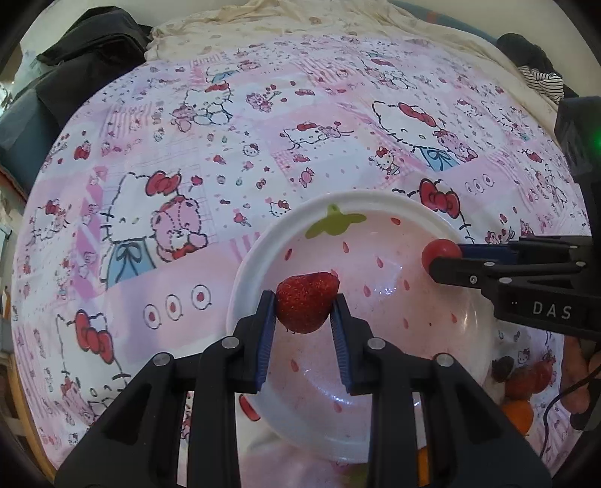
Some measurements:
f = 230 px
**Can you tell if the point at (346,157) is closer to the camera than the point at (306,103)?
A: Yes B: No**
A

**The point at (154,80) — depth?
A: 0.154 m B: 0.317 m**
B

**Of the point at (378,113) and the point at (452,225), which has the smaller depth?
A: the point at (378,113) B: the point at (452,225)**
B

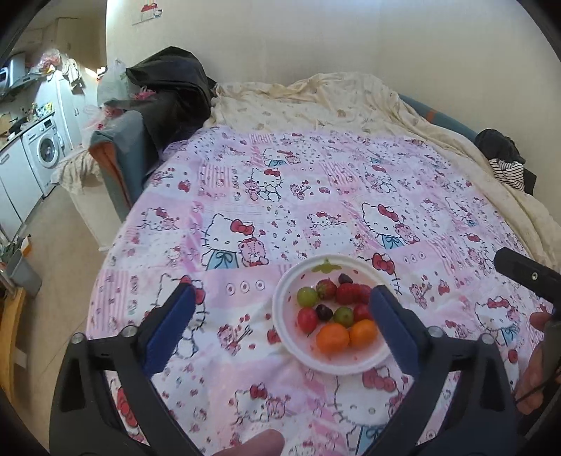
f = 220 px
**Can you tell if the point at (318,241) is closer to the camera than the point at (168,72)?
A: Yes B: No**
A

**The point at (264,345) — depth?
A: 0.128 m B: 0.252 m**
B

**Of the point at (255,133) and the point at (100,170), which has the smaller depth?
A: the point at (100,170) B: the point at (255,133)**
A

